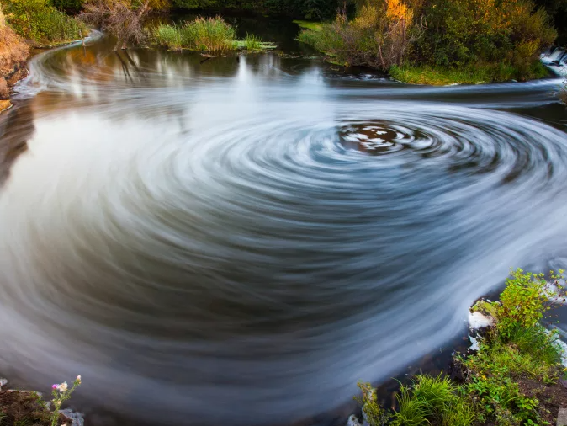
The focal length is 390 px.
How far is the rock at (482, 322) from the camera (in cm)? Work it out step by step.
Endpoints: (468, 320), (493, 320)
Real size ≈ 27.5 cm
Size in pixels = 493 - 468 = 25 px
Depth = focal length · real size / size in pixels = 390 · 27.5 / 25 = 429.0 cm
